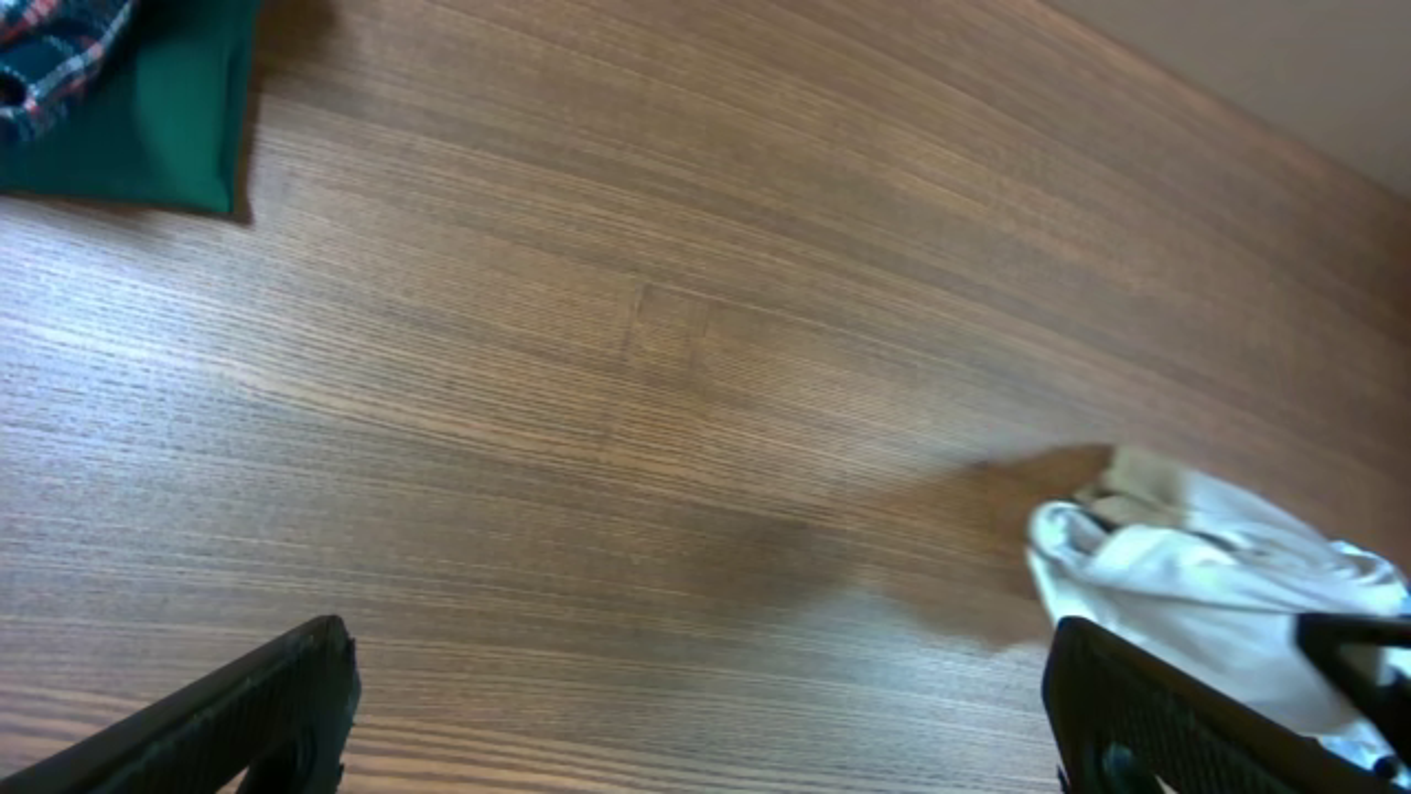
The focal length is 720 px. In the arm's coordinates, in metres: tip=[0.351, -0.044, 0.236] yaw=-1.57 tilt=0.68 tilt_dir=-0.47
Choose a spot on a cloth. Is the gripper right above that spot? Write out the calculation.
Cloth: pixel (51, 58)
Where the gripper would land: (513, 543)
Gap right in the picture ~ -0.163 m
Gap up in the picture ~ 0.163 m
Picture right, in the arm's axes = (cos(yaw), sin(yaw)) = (cos(-1.57), sin(-1.57)) = (0.001, -1.000)
Picture up, in the arm's axes = (-sin(yaw), cos(yaw)) = (1.000, 0.001)
Move = gap right * picture right + gap up * picture up = -0.163 * (0.001, -1.000) + 0.163 * (1.000, 0.001) = (0.163, 0.163) m
Target = tip + move = (0.351, -0.044) + (0.163, 0.163) = (0.514, 0.119) m
Distance to move = sqrt(0.163**2 + 0.163**2) = 0.231 m
Lined up (within 0.02 m)? 0.231 >= 0.02, so no
